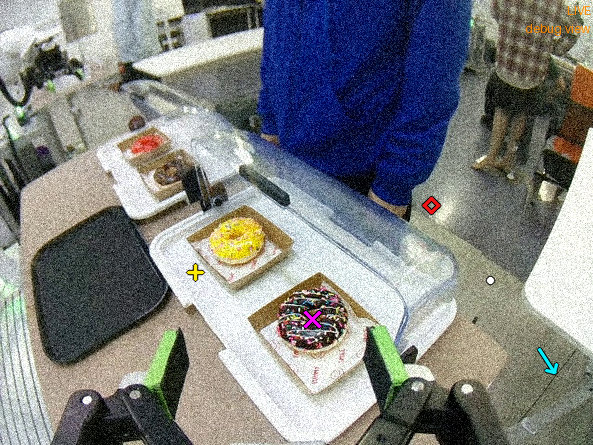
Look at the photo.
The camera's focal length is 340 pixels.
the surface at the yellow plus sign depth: 54.4 cm
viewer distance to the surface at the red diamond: 192.0 cm
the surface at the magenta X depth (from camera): 42.5 cm
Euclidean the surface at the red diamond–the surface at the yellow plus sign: 170.9 cm
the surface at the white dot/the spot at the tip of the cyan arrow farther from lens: The surface at the white dot
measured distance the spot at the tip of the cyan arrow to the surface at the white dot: 59.0 cm
